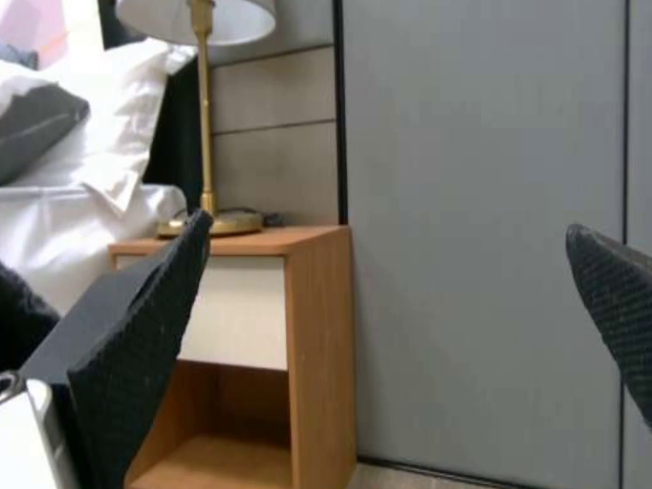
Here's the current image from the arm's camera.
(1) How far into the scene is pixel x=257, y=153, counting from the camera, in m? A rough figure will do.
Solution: 1.04 m
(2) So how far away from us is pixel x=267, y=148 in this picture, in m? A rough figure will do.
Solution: 1.02 m
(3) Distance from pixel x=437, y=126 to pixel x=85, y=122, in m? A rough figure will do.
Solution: 0.74 m
